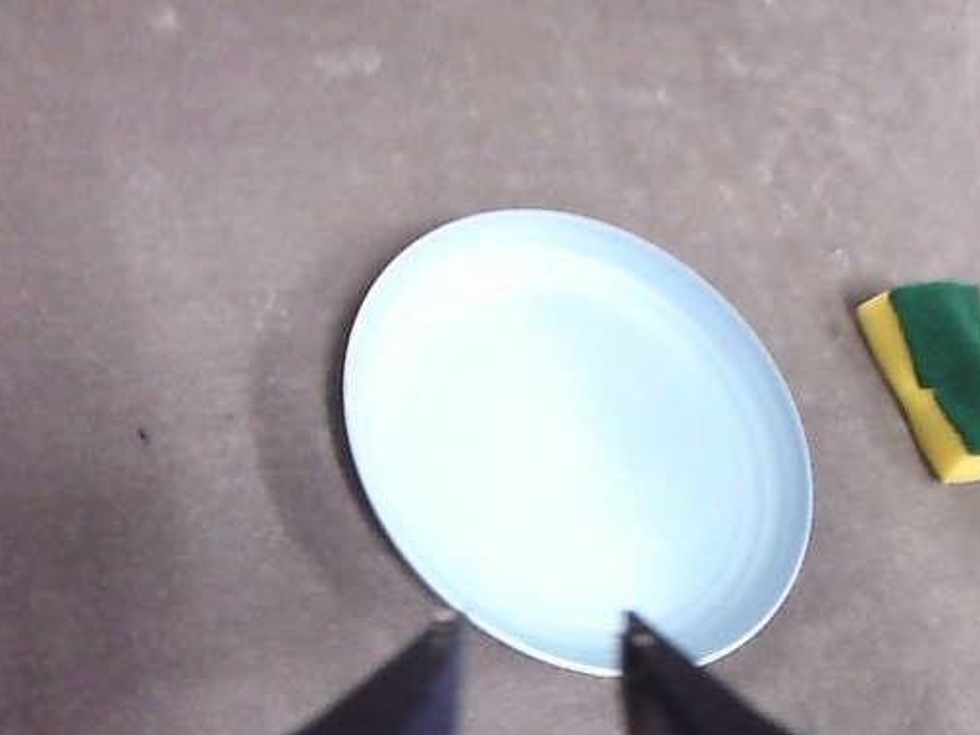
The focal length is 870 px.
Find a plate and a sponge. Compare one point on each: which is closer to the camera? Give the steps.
Plate: at (575, 435), depth ≈ 36.7 cm
Sponge: at (979, 429), depth ≈ 43.0 cm
Depths: 36.7 < 43.0
Answer: plate
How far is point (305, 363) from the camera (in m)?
0.337
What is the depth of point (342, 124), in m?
0.395
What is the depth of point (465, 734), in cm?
30.3
